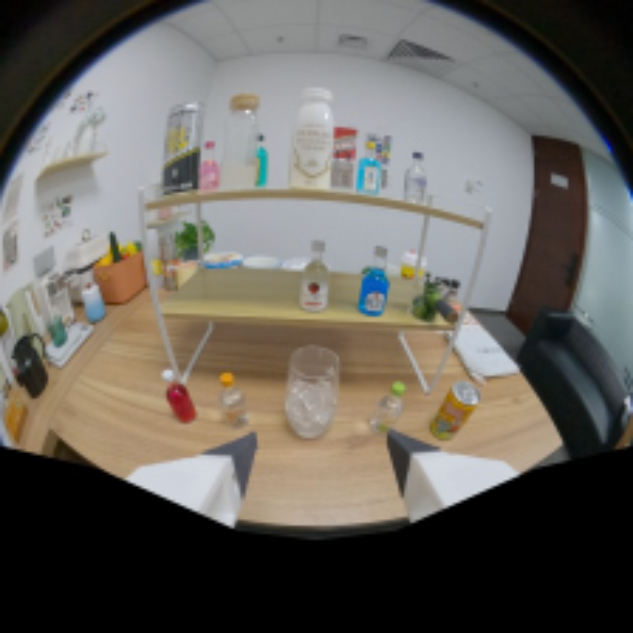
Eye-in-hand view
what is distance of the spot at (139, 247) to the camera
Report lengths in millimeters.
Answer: I'd estimate 694 mm.
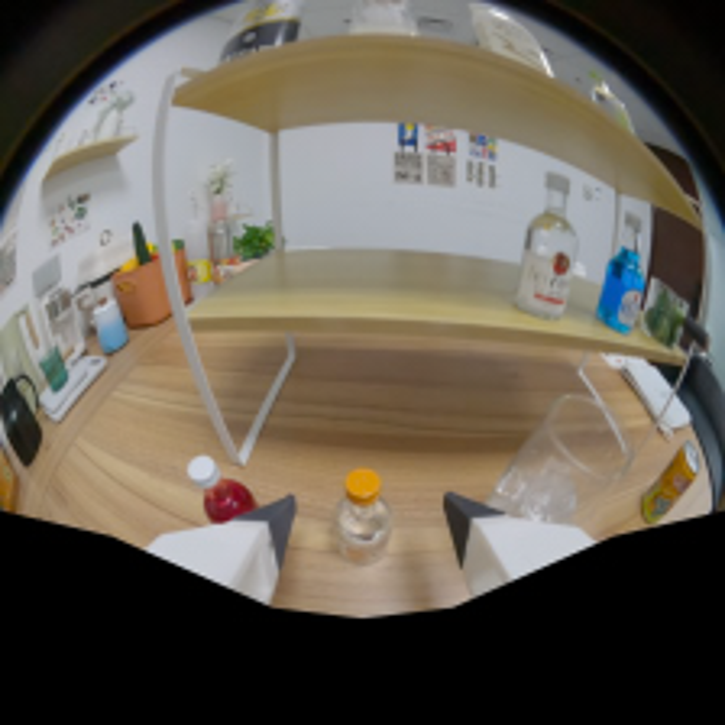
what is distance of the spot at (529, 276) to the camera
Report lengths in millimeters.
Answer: I'd estimate 151 mm.
